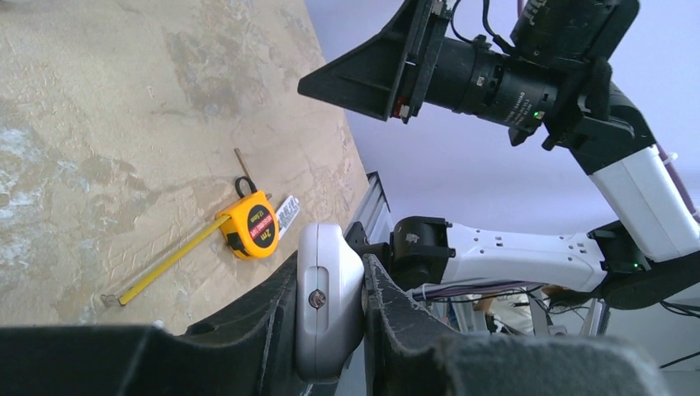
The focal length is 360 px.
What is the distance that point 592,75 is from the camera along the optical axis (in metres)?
0.27

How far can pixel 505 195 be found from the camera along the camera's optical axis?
72.1 centimetres

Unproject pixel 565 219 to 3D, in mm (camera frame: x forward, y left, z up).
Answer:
(712, -424, -38)

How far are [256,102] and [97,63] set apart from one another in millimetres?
178

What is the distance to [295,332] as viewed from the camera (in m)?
0.10

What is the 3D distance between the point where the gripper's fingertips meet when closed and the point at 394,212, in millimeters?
665

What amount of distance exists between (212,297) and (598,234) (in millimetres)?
461

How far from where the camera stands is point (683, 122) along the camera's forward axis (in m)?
0.60

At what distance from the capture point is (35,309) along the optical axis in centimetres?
17.2

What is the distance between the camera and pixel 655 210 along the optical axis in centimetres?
35.1

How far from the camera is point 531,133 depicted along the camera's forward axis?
30.7cm

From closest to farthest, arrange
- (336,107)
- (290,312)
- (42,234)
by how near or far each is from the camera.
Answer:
(290,312), (42,234), (336,107)

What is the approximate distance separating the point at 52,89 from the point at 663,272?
0.57 metres

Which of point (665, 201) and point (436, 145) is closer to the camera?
point (665, 201)

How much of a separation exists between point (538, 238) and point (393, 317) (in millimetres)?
439

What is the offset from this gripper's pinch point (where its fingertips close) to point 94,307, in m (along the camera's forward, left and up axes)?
(0.047, 0.138, -0.035)

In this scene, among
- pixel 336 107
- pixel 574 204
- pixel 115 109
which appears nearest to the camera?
pixel 115 109

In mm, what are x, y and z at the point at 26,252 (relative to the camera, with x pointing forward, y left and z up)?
(173, 162, -25)

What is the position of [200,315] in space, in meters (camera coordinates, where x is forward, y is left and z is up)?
(0.262, 0.115, -0.085)

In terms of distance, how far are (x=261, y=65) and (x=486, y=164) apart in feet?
1.55

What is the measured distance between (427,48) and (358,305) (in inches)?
8.95

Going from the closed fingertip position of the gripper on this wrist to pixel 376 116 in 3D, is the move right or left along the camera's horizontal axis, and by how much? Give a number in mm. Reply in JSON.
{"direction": "right", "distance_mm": 25}

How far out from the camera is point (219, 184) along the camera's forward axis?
312 mm

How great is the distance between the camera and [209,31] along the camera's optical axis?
0.35m

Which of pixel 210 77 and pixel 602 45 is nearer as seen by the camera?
pixel 602 45

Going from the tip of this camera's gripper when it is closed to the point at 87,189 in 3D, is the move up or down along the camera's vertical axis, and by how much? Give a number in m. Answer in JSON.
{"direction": "up", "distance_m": 0.031}
